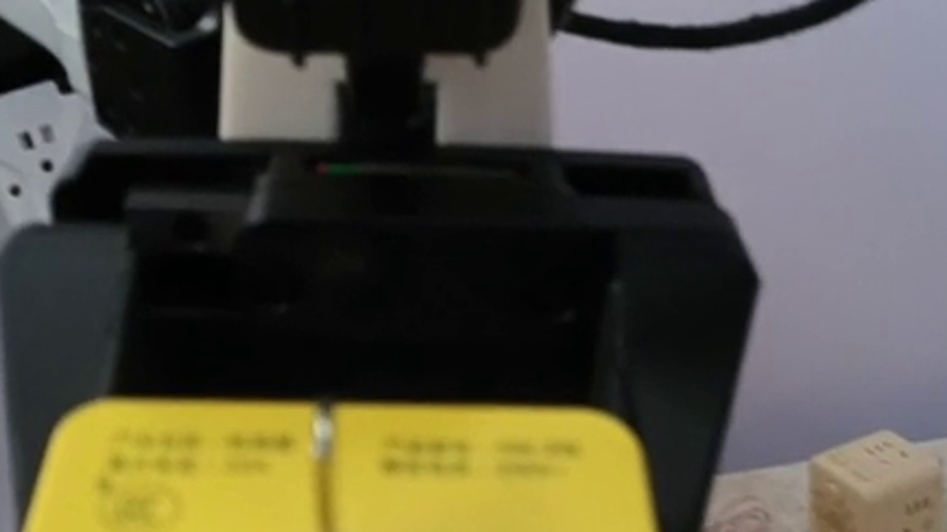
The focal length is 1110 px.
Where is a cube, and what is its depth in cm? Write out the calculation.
Position in the image: (878, 487)
Endpoints: (810, 503), (941, 503)
Size in the image = 941 - 810 = 131 px
Real size ~ 7.4 cm
Depth = focal length * real size / size in the image = 1110 * 7.4 / 131 = 62.7 cm
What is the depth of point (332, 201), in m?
0.149
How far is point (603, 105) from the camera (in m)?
0.668
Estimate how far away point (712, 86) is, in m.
0.661
